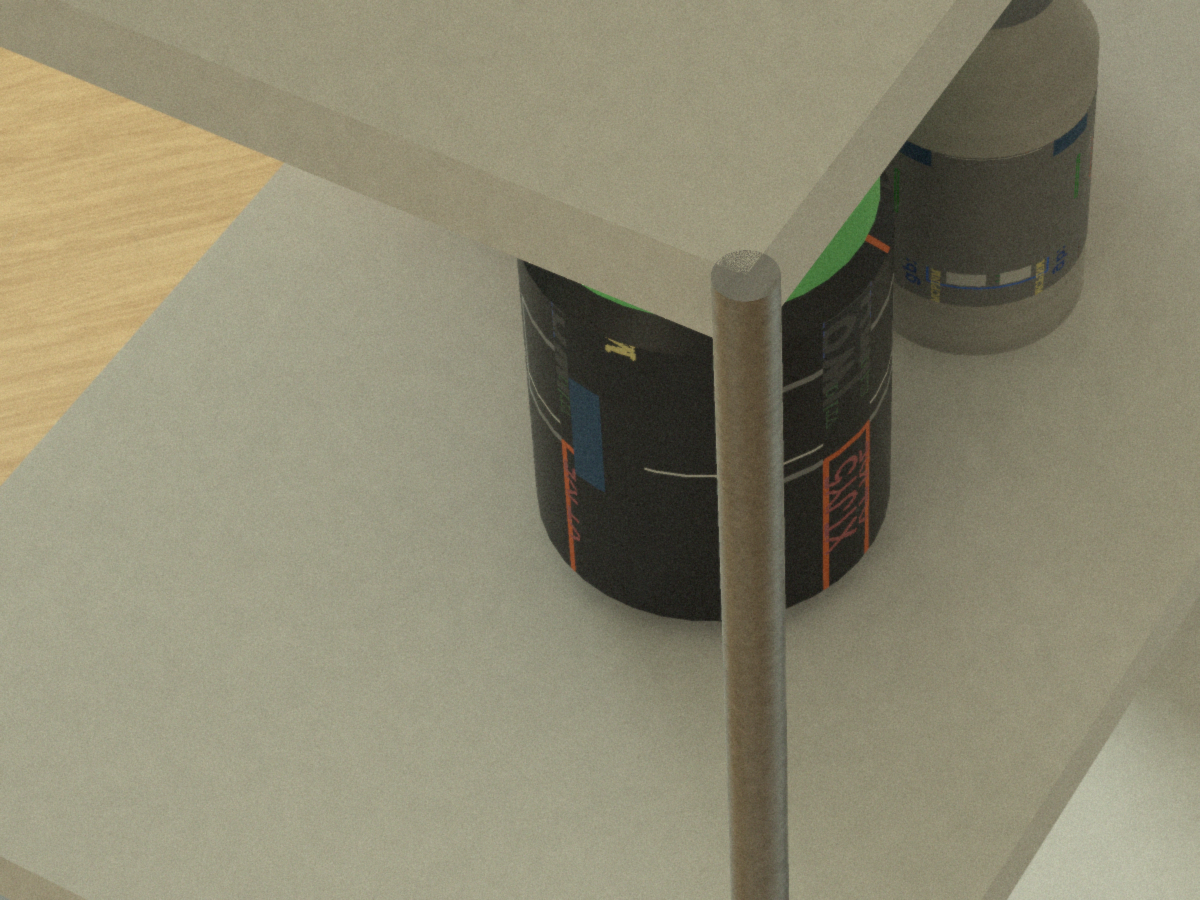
What's the front-to-back distance from the point at column 206, row 94 to the point at column 54, row 410, relative to the camera? Roughly is fine. Answer in a sentence. -> The point at column 54, row 410 is 182 centimeters farther back.
Checking: how far is the point at column 512, row 639 from my camera right now? Roughly is fine. Tell me briefly. -> 81 centimeters.
Quick one: depth of the point at column 306, row 748? Roughly is fine. Tell me briefly. -> About 79 centimeters from the camera.
Depth of the point at column 386, row 227 from the viewer? Roughly is fine. Tell me briefly. -> 88 centimeters.
Distance from the point at column 306, row 748 to the point at column 29, row 566? Roughly is fine. Answer in a sentence. -> They're about 7 centimeters apart.
